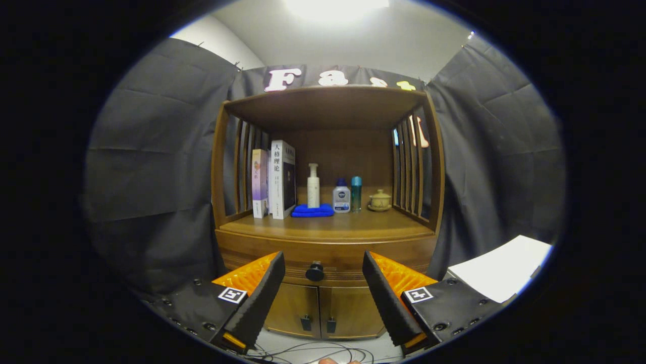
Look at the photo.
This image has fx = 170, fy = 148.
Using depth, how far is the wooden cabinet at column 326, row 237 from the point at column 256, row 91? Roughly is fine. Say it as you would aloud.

one thousand three hundred sixty-eight millimetres

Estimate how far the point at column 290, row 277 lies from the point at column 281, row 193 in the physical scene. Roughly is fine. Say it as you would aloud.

two hundred sixty-eight millimetres

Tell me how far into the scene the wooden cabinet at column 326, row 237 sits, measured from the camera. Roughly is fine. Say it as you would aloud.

three hundred thirty-two millimetres

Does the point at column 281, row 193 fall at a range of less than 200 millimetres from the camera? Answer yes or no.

no

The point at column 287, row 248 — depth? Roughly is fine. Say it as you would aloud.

three hundred twenty-five millimetres

